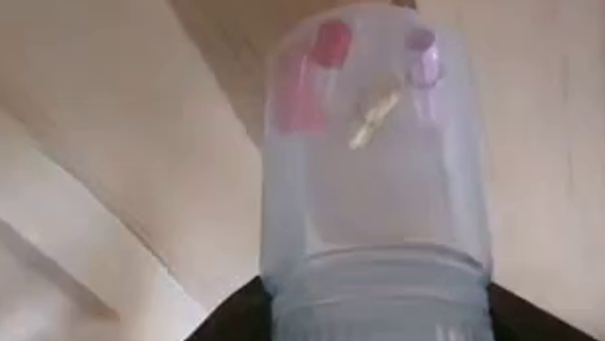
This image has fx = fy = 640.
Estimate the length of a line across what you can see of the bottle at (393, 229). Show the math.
True span ≈ 3.4 cm
Edge pixels: (263, 235), (487, 226)
Span in pixels = √((487 − 263)² + (235 − 226)²) = 224 px
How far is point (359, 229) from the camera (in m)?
0.088
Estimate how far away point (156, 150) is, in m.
0.148
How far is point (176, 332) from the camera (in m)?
0.231
